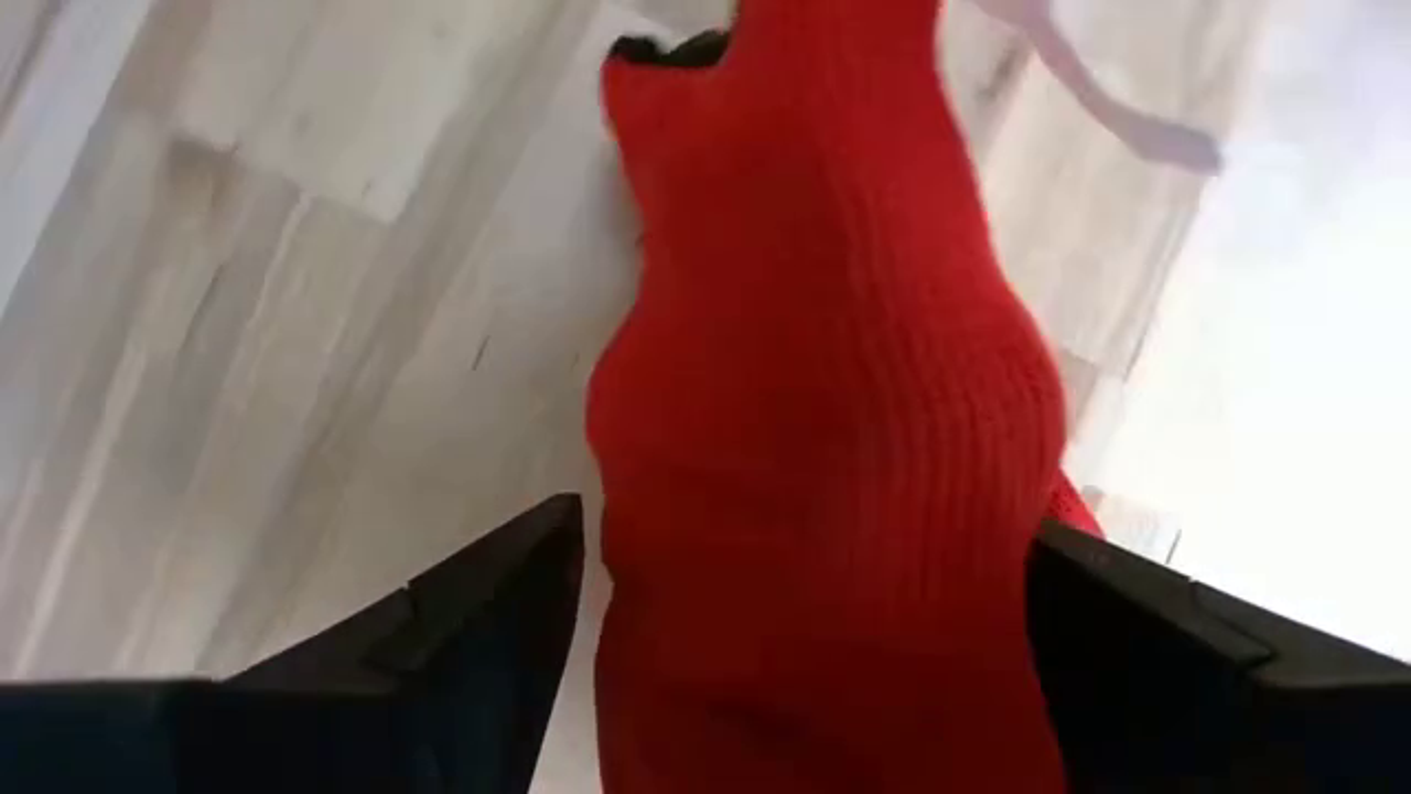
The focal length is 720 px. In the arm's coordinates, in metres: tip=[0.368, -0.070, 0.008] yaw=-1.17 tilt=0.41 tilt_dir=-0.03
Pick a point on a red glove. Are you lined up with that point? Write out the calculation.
Red glove: at (816, 398)
Where the gripper would land: (790, 520)
Error right in the image ≈ -0.003 m
Error up in the image ≈ 0.019 m
Image right, in the arm's axes = (cos(yaw), sin(yaw)) = (cos(-1.17), sin(-1.17)) = (0.390, -0.921)
Image up, in the arm's axes = (-sin(yaw), cos(yaw)) = (0.921, 0.390)
Move = error right × image right + error up × image up = -0.003 × (0.390, -0.921) + 0.019 × (0.921, 0.390) = (0.016, 0.010) m
Goal = tip + move = (0.368, -0.070) + (0.016, 0.010) = (0.384, -0.060) m
Length of the move = √(0.016² + 0.010²) = 0.019 m
Lined up (within 0.02 m)? 0.019 < 0.02, so yes
